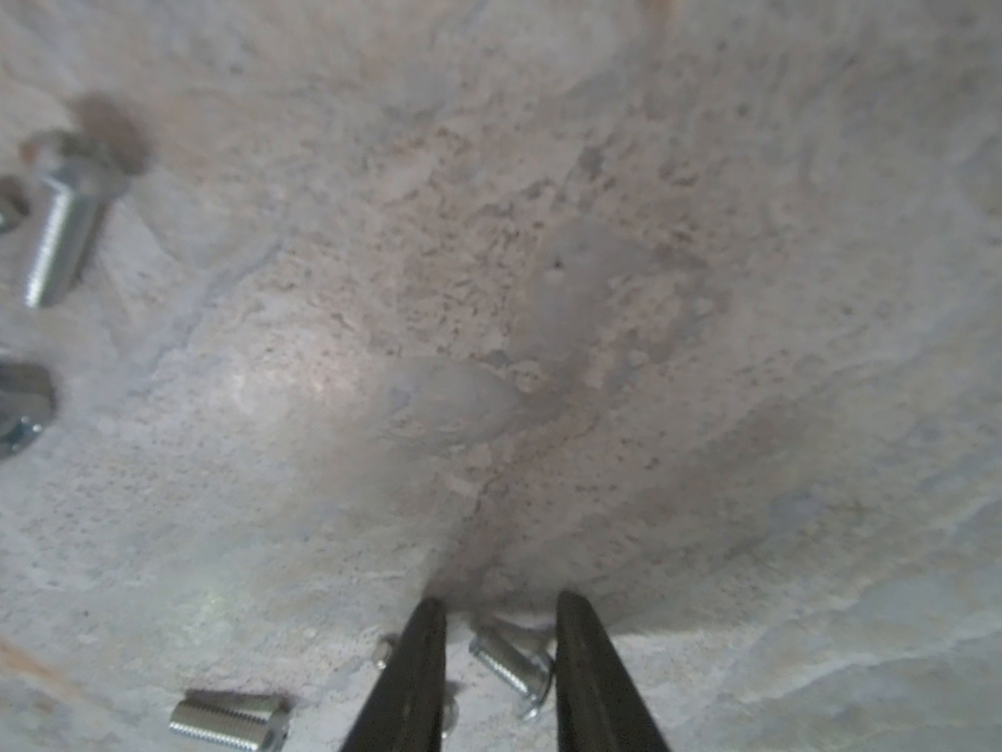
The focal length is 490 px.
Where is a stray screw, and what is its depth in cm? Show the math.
Pixel: (518, 668)
Opposite edges: (487, 627), (544, 698)
Span in pixels = sqrt((544 - 487)**2 + (698 - 627)**2) = 91 px
Physical span ~ 1.9 cm
Distance from the camera = focal length * physical span / span in pixels = 490 * 1.9 / 91 = 10.2 cm
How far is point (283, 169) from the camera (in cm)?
6.3
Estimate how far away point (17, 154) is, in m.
0.06
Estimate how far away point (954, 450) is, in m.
0.08
